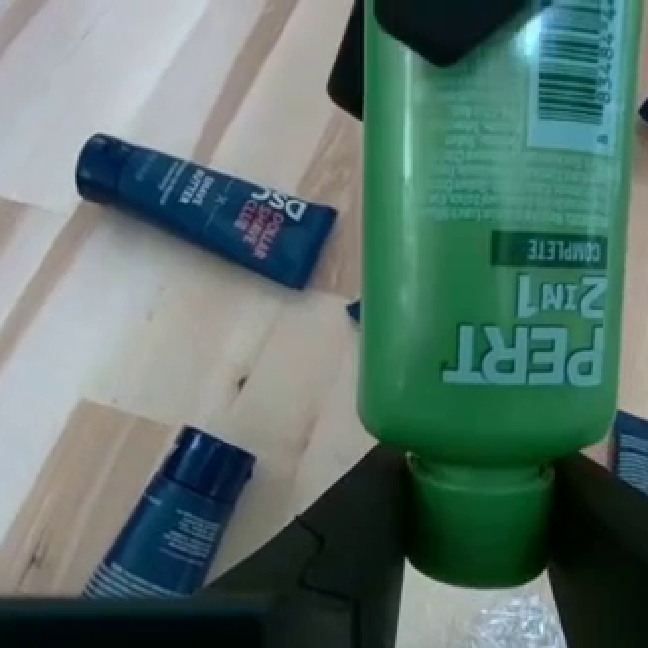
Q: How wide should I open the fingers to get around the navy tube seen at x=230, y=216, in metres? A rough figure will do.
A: Somewhere near 0.03 metres.
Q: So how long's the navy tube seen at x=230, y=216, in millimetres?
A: 103 millimetres or so.
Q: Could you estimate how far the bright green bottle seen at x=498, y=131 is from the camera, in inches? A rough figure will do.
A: Approximately 3 inches.
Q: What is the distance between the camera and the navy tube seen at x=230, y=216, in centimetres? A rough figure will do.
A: Roughly 27 centimetres from the viewpoint.
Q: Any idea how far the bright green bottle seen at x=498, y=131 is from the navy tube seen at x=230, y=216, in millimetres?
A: Best guess: 213 millimetres.
